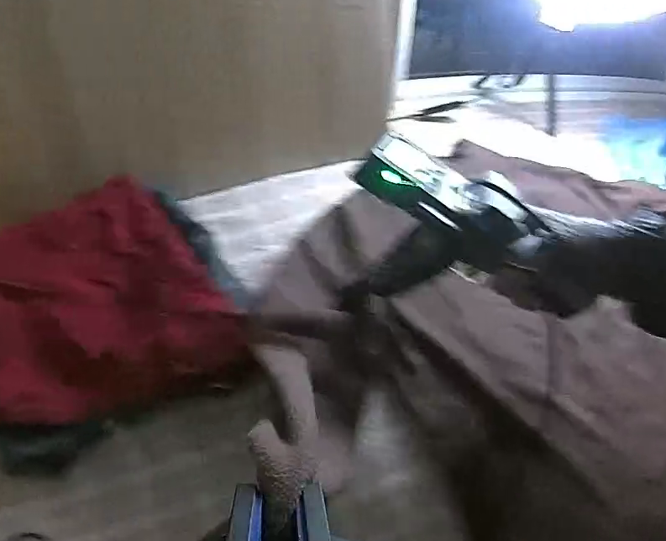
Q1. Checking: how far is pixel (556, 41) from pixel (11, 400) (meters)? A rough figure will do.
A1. approximately 1.04 m

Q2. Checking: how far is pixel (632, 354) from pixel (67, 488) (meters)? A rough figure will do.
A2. approximately 0.54 m

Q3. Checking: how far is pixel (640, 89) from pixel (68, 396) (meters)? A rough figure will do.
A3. approximately 1.20 m

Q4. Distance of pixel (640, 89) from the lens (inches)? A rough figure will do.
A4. approximately 38 in

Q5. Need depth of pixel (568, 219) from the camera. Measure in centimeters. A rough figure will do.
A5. approximately 40 cm

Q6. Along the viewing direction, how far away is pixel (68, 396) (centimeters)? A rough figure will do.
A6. approximately 36 cm

